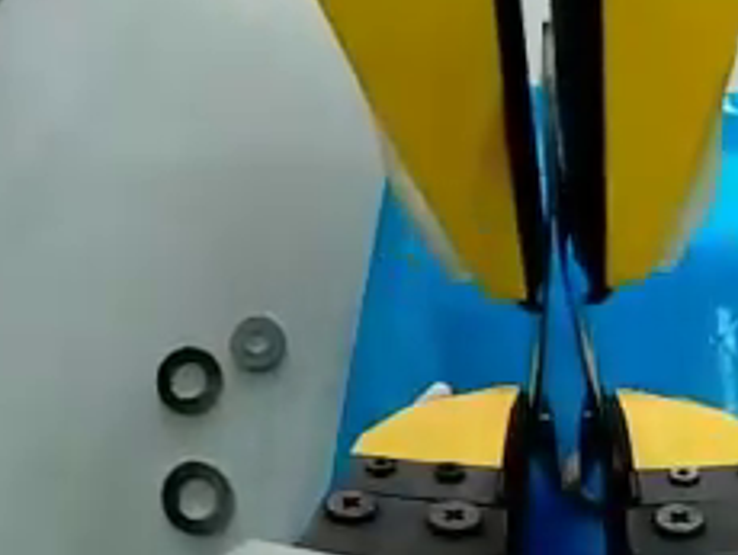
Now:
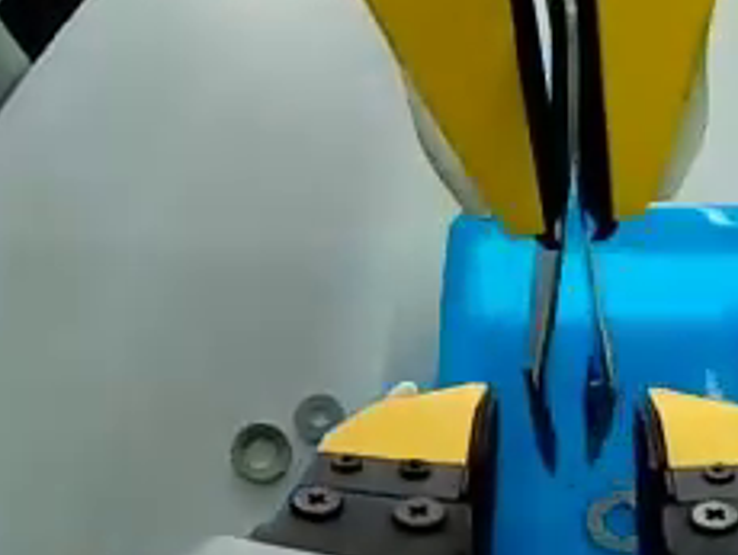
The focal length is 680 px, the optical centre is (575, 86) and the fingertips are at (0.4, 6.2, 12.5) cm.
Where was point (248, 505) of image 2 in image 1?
[178, 432]
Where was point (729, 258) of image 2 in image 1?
out of view
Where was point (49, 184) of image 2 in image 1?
[15, 116]
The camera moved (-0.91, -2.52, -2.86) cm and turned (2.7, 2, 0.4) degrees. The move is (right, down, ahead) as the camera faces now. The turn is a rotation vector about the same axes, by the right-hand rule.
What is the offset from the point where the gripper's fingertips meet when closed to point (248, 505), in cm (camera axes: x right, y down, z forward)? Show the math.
Match in image 1: (178, 432)
Lens distortion: too large to triangulate
Depth: about 15.1 cm
Right of the camera: about -9.3 cm
Down from the camera: about 12.0 cm
Offset = (right, down, depth) - fingertips = (-9.3, 12.0, 15.1) - (0.4, 6.2, 12.5) = (-9.7, 5.8, 2.6) cm
Is that point where the fingertips would close? no
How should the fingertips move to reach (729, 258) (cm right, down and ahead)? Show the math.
Match in image 1: out of view, so can't triangulate
Depth: about 19.4 cm
Right of the camera: about 4.6 cm
Down from the camera: about 5.1 cm
Offset = (right, down, depth) - fingertips = (4.6, 5.1, 19.4) - (0.4, 6.2, 12.5) = (4.2, -1.1, 6.9) cm
Is that point where the fingertips would close? no
